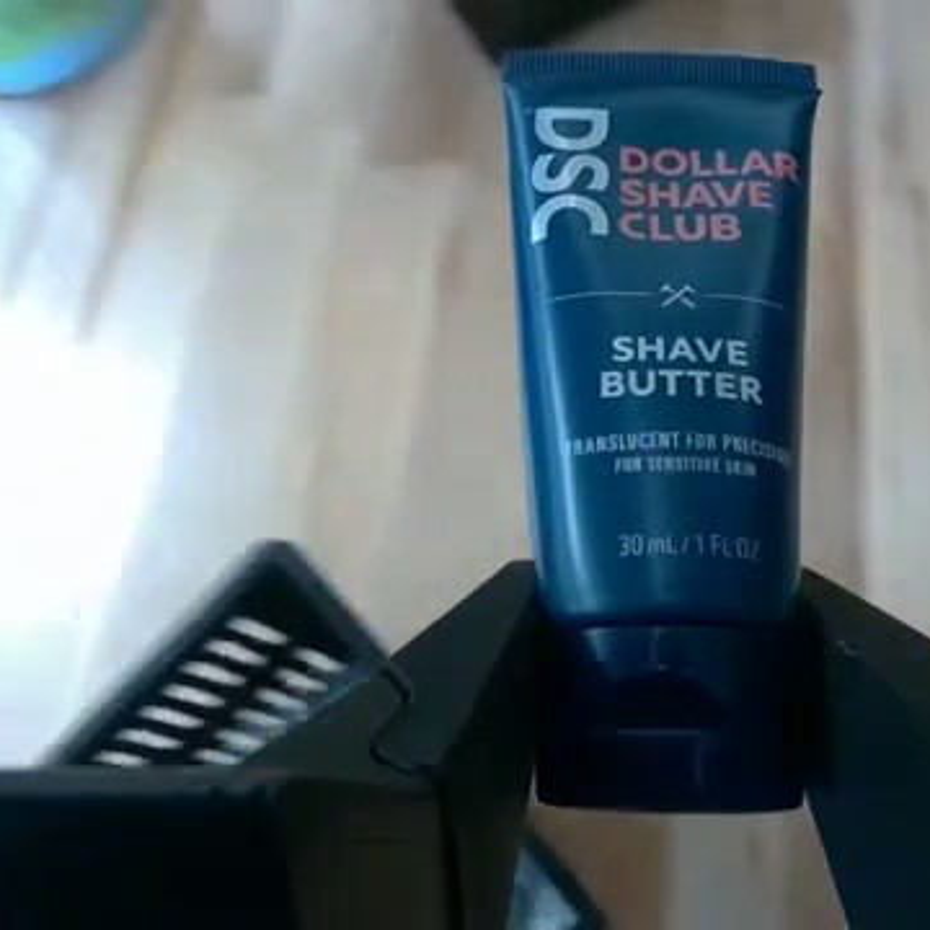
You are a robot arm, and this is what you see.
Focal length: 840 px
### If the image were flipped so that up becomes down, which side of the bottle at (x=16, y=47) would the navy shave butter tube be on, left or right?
Right.

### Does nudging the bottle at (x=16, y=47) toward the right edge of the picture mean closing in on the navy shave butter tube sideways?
Yes.

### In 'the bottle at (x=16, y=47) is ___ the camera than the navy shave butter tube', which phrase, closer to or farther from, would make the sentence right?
Farther from.

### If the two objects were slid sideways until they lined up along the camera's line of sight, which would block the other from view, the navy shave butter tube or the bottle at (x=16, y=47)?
The navy shave butter tube.

